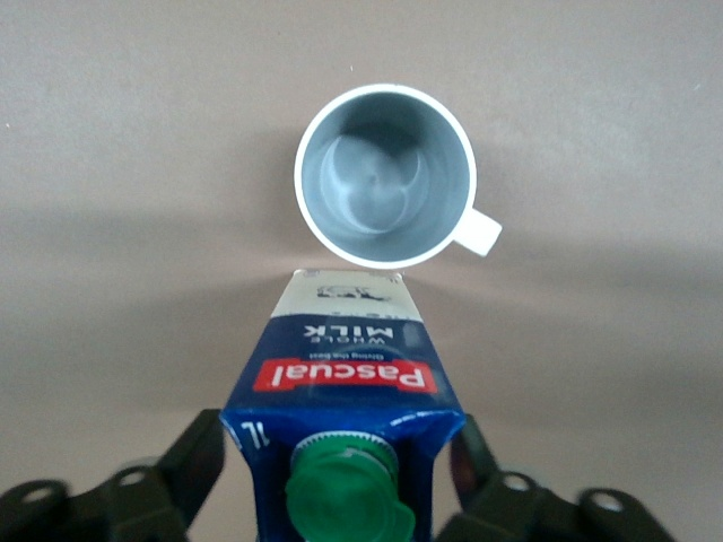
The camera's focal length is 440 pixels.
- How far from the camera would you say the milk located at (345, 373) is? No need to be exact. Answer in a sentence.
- The z-distance from the camera to the milk located at (345, 373) is 14 cm.
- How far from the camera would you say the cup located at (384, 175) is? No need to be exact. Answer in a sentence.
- The z-distance from the camera to the cup located at (384, 175) is 28 cm.
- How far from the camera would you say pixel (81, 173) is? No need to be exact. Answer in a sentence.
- The z-distance from the camera to pixel (81, 173) is 28 cm.
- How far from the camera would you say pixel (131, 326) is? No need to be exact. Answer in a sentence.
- The z-distance from the camera to pixel (131, 326) is 31 cm.
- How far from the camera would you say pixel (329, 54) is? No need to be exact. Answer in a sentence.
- The z-distance from the camera to pixel (329, 54) is 27 cm.
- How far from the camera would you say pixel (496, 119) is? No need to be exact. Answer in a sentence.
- The z-distance from the camera to pixel (496, 119) is 28 cm.
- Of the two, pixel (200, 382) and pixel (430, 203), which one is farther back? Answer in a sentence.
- From the camera's viewpoint, the farther of pixel (200, 382) and pixel (430, 203) is pixel (200, 382).
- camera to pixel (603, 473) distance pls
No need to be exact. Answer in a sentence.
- The range from the camera to pixel (603, 473) is 33 cm.
